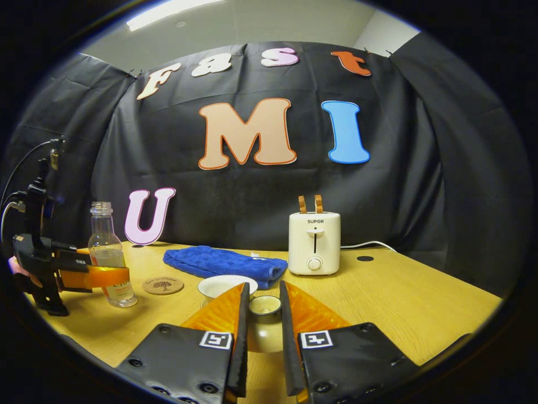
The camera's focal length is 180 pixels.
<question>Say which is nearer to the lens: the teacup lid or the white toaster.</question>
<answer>the teacup lid</answer>
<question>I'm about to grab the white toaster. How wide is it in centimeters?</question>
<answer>12.7 centimeters</answer>
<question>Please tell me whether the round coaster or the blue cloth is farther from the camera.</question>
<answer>the blue cloth</answer>
